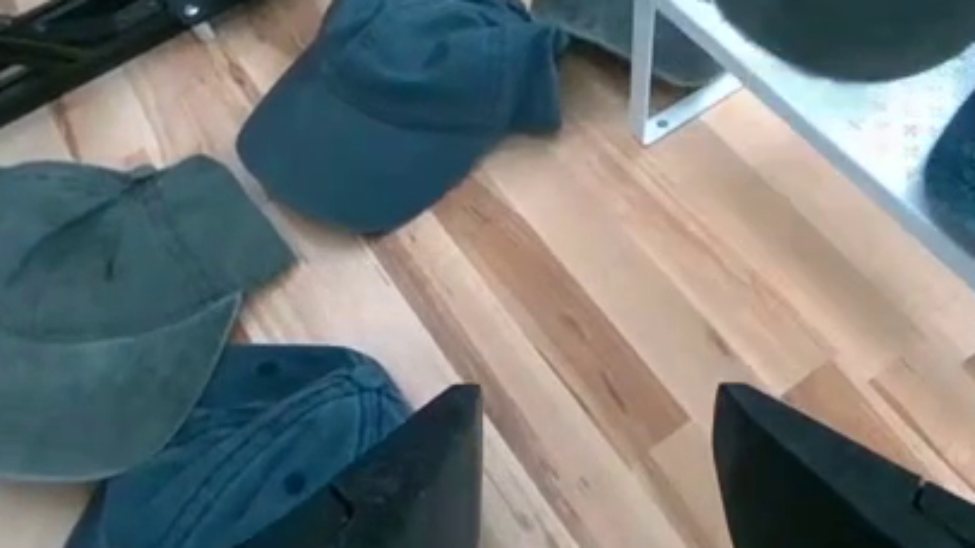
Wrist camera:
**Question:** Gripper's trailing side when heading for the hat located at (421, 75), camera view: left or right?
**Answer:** Right

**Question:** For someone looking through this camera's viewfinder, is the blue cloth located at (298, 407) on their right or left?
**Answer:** Left

